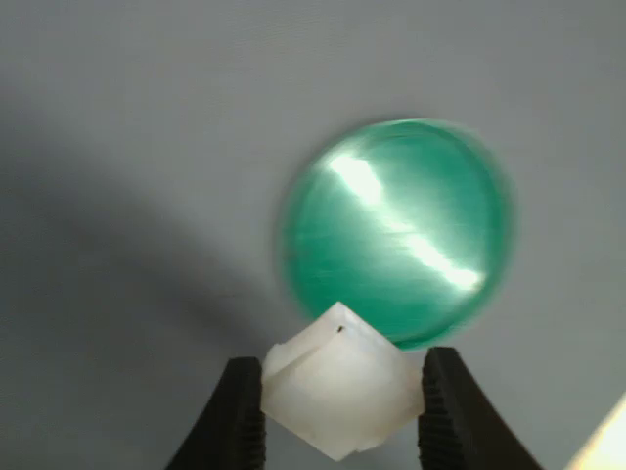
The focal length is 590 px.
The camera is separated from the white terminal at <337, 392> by 127 millimeters.
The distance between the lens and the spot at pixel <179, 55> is 196 millimeters.
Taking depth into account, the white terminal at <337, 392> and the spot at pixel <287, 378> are 11 millimeters apart.
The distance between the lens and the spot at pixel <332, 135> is 213 millimeters.
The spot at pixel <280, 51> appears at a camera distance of 203 millimeters.
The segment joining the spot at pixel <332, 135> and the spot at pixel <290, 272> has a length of 52 millimeters.
